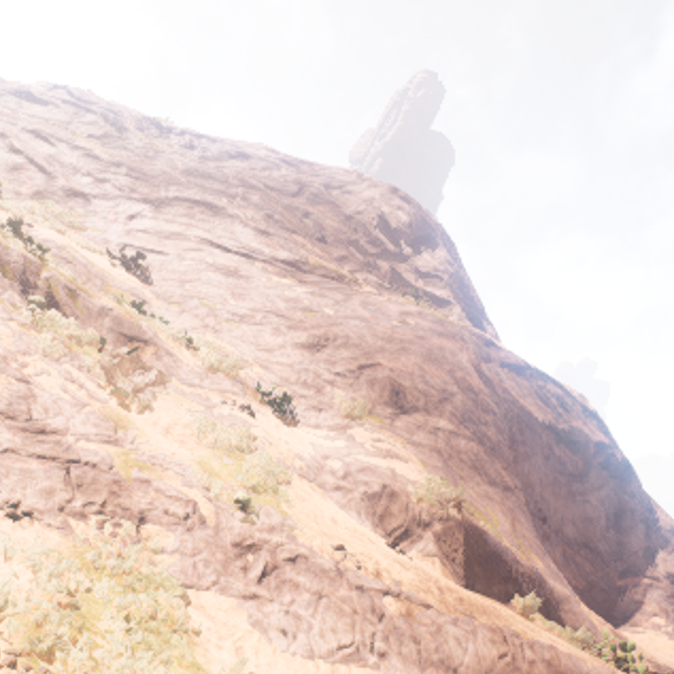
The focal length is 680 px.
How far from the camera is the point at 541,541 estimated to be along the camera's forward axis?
1895 cm

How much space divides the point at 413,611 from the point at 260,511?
2.63 m

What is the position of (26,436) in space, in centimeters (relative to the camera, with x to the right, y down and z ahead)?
(-399, 129, 831)

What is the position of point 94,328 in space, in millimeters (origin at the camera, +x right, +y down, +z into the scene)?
(-4687, -149, 12650)

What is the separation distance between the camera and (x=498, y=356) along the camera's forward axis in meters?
24.7

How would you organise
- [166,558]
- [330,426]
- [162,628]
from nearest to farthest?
[162,628] → [166,558] → [330,426]

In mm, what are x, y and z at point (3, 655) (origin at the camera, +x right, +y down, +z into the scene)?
(-2475, 2362, 4738)

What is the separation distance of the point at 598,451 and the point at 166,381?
738 inches

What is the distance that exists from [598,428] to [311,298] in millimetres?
12572

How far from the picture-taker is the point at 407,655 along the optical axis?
356 inches

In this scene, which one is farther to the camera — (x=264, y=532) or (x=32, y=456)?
(x=264, y=532)

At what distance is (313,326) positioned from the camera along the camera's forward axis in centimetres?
1945

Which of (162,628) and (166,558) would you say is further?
(166,558)

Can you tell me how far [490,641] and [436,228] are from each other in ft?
115

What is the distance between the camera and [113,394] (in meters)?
10.6

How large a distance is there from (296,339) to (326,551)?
9.33 m

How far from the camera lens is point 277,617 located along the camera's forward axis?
825cm

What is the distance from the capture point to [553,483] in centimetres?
2259

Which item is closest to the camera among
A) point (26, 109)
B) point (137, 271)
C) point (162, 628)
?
point (162, 628)

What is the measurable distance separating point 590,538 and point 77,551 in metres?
19.6

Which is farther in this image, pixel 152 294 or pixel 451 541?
pixel 152 294

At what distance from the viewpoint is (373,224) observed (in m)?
37.4

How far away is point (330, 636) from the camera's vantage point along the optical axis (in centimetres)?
848
